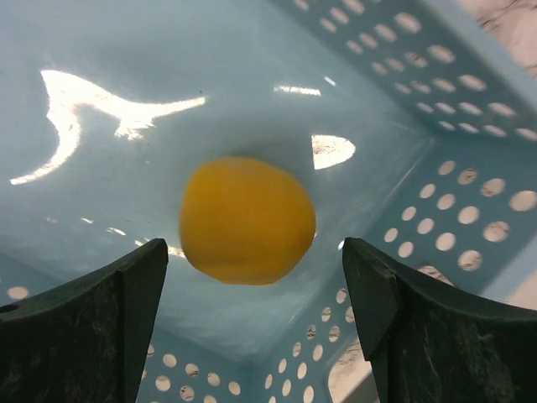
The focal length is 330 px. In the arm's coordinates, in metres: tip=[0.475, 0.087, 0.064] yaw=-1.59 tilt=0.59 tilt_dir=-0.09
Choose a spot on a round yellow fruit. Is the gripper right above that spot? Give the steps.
Round yellow fruit: at (247, 220)
Where the gripper would land: (254, 243)
Gap right in the image: about -0.002 m
Gap up in the image: about 0.012 m
Image right, in the arm's axes = (cos(yaw), sin(yaw)) = (cos(-1.59), sin(-1.59)) = (-0.019, -1.000)
Image up, in the arm's axes = (-sin(yaw), cos(yaw)) = (1.000, -0.019)
Move = gap right * image right + gap up * image up = -0.002 * (-0.019, -1.000) + 0.012 * (1.000, -0.019) = (0.012, 0.002) m
Target = tip + move = (0.475, 0.087) + (0.012, 0.002) = (0.487, 0.089) m
Length of the move = sqrt(0.012^2 + 0.002^2) = 0.012 m
Lined up (within 0.02 m)? 0.012 < 0.02, so yes
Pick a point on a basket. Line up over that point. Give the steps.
Basket: at (470, 109)
Where the gripper would land: (254, 243)
Gap right in the image: about 0.085 m
Gap up in the image: about 0.059 m
Image right, in the arm's axes = (cos(yaw), sin(yaw)) = (cos(-1.59), sin(-1.59)) = (-0.019, -1.000)
Image up, in the arm's axes = (-sin(yaw), cos(yaw)) = (1.000, -0.019)
Move = gap right * image right + gap up * image up = 0.085 * (-0.019, -1.000) + 0.059 * (1.000, -0.019) = (0.057, -0.086) m
Target = tip + move = (0.475, 0.087) + (0.057, -0.086) = (0.532, 0.001) m
Length of the move = sqrt(0.057^2 + (-0.086)^2) = 0.103 m
Lined up to begin with (within 0.02 m)? 0.103 >= 0.02, so no
